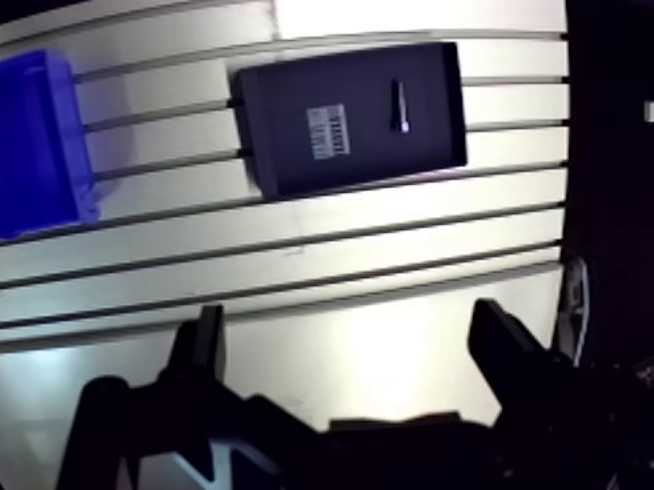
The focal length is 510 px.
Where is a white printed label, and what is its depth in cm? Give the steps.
Location: (329, 140)
Endpoints: (325, 107), (332, 156)
Apparent size = √((332 - 325)² + (156 - 107)²) = 49 px
Real size ≈ 4.8 cm
Distance from the camera = focal length · real size / apparent size = 510 · 4.8 / 49 = 50.0 cm
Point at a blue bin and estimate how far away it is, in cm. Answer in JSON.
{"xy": [12, 97], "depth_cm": 44.3}
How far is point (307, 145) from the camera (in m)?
0.482
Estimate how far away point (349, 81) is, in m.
0.461
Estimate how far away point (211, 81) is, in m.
0.459
